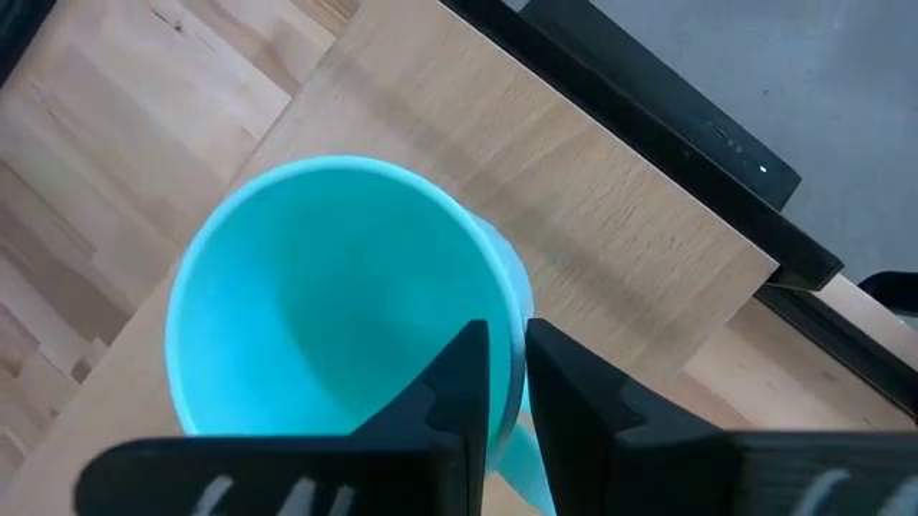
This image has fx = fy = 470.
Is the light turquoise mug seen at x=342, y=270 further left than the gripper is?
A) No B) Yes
B) Yes
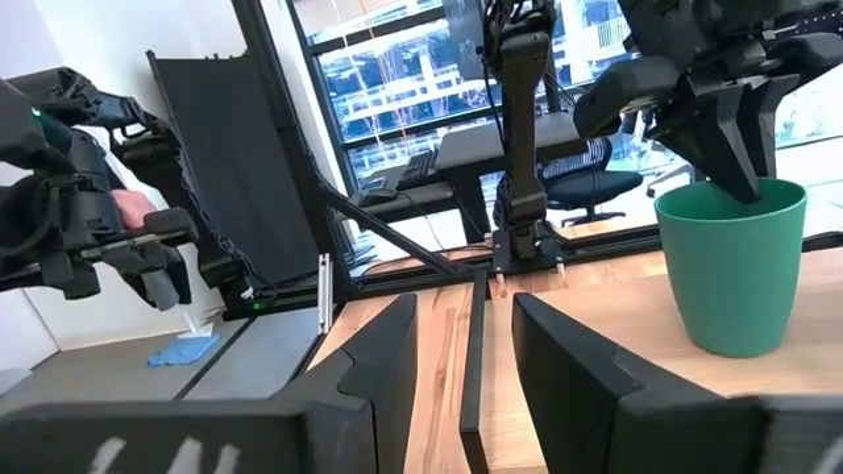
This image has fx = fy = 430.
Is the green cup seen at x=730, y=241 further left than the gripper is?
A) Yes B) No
B) No
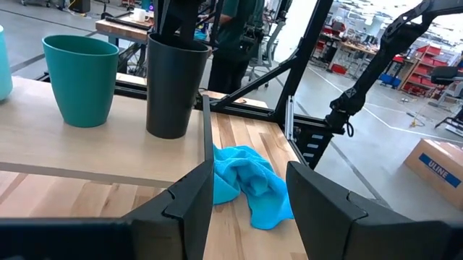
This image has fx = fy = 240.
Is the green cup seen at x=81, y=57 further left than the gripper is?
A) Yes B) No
A) Yes
